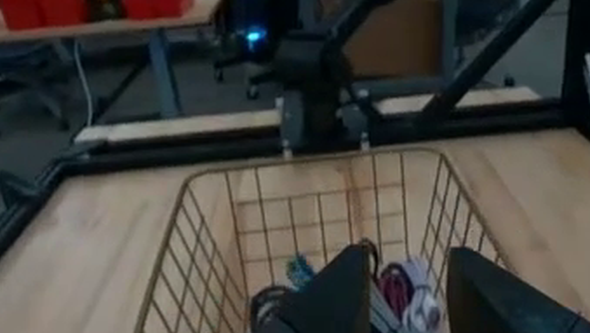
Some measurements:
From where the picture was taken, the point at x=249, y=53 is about 3.601 metres away.
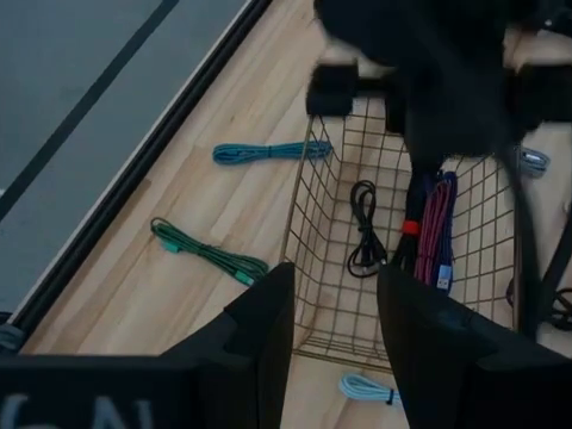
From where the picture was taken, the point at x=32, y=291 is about 0.518 metres away.
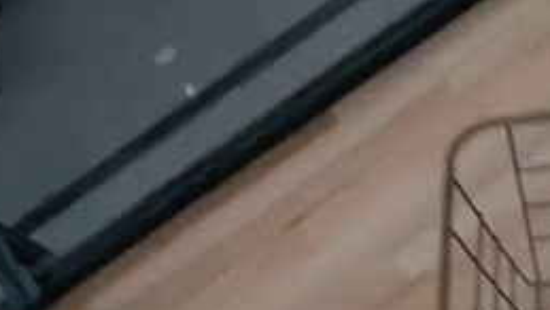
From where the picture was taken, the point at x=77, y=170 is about 1.939 metres away.
